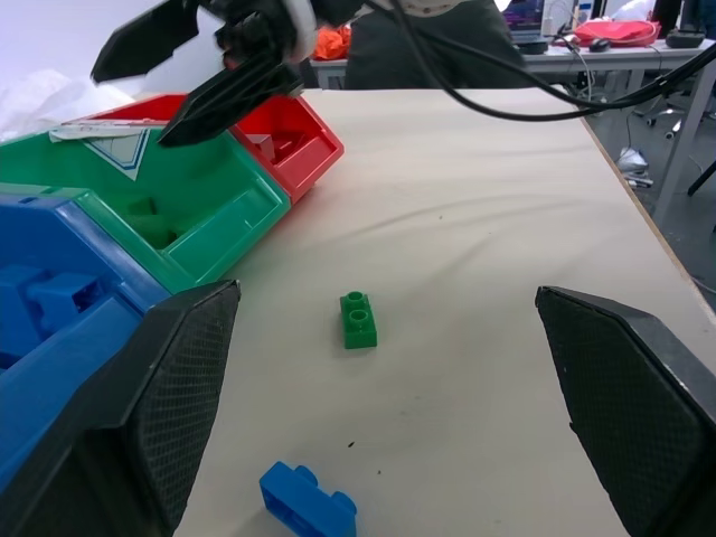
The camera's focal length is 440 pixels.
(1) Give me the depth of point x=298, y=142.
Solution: 36.3 cm
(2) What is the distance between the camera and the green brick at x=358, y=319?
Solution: 21.3 cm
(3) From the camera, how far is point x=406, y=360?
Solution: 19.9 cm
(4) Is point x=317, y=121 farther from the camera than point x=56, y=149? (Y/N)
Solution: Y
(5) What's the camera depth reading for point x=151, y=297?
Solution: 17.4 cm
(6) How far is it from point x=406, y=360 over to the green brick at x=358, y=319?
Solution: 3.1 cm
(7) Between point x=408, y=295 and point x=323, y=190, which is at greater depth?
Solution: point x=323, y=190
